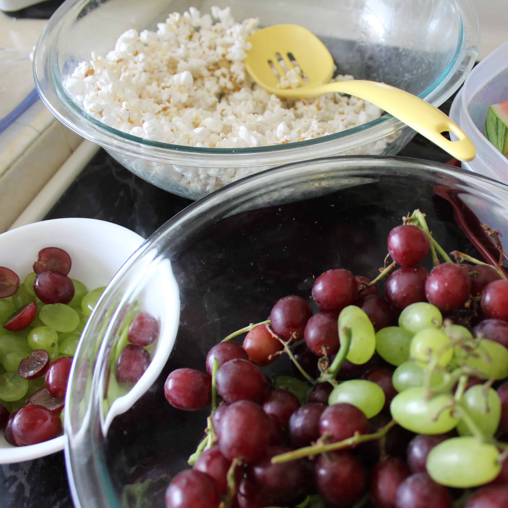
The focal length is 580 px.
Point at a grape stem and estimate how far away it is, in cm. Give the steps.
Location: (331, 445)
Edges: (272, 461), (395, 424)
Span in pixels = sqrt((395 - 272)**2 + (461 - 424)**2) = 128 px
True span ~ 5.1 cm
Depth = focal length * true span / span in pixels = 580 * 5.1 / 128 = 23.1 cm
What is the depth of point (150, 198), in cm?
49.0
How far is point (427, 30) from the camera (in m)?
0.504
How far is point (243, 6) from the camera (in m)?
0.581
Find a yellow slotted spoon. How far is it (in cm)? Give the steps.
Location: (319, 72)
Edges: (248, 40), (474, 148)
Span in pixels = sqrt((474 - 248)**2 + (148 - 40)**2) = 250 px
True span ~ 22.8 cm
Depth = focal length * true span / span in pixels = 580 * 22.8 / 250 = 52.9 cm
